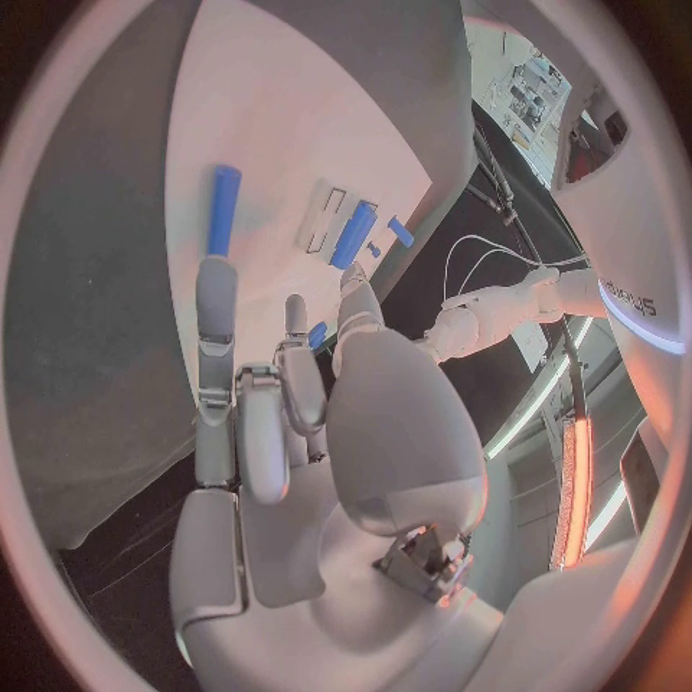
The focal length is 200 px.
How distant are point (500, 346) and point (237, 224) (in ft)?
4.12

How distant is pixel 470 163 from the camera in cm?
38.9

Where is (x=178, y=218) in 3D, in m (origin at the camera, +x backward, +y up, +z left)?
(-0.072, 0.053, 0.084)

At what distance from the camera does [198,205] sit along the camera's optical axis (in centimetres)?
7.7

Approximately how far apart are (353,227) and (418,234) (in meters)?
0.42

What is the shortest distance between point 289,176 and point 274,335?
0.18 meters

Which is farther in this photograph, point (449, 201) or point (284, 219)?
point (449, 201)

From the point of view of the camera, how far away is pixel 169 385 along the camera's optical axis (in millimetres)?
152

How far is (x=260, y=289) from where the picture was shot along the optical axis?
0.17 m

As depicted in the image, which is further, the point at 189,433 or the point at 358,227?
the point at 189,433

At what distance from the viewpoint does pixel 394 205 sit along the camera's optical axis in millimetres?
249

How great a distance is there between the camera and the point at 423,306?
88.7cm

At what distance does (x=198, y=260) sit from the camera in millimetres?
99

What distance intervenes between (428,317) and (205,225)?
0.96 meters

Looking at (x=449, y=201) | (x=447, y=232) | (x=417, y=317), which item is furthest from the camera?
(x=417, y=317)

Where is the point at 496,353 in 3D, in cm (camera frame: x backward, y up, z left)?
(-88.9, -4.1, -89.4)

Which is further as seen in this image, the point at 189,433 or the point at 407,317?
the point at 407,317

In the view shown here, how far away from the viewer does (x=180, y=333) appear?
122 millimetres

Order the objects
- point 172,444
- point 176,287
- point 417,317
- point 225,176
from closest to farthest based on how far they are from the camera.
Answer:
1. point 225,176
2. point 176,287
3. point 172,444
4. point 417,317

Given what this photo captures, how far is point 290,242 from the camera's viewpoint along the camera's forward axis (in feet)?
0.52

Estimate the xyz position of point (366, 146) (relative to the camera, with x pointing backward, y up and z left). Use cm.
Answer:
(-13.2, 13.7, -2.4)

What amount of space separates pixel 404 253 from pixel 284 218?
1.641 ft

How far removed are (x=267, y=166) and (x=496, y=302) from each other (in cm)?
46.6
